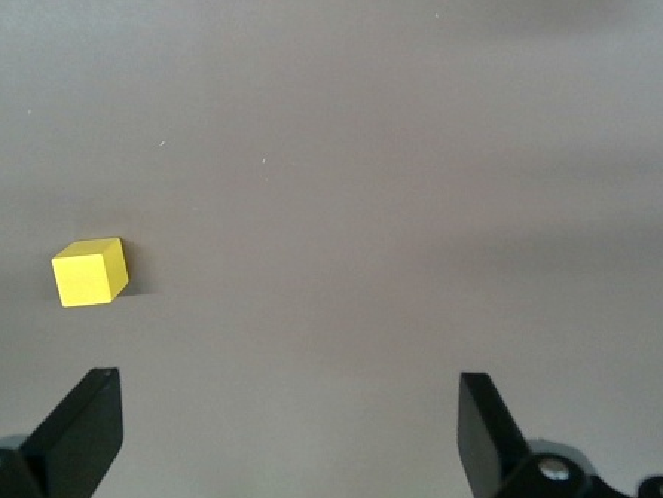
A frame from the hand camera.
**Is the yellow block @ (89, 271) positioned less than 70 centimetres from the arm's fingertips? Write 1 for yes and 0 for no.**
1

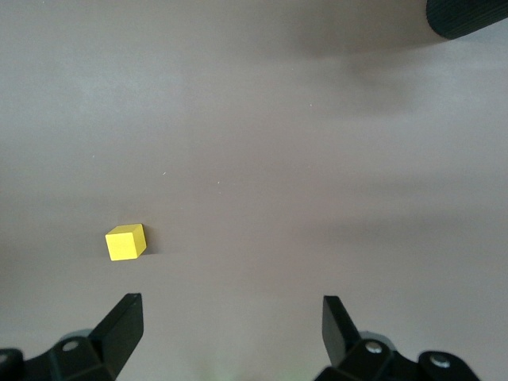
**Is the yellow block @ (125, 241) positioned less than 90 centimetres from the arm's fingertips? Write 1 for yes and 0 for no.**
1

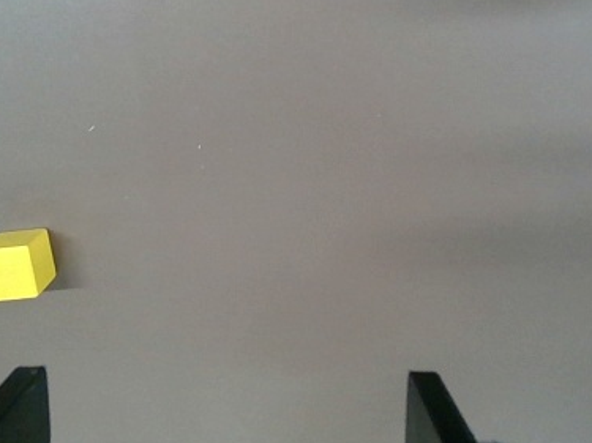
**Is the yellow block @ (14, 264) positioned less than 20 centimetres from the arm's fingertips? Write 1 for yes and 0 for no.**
0

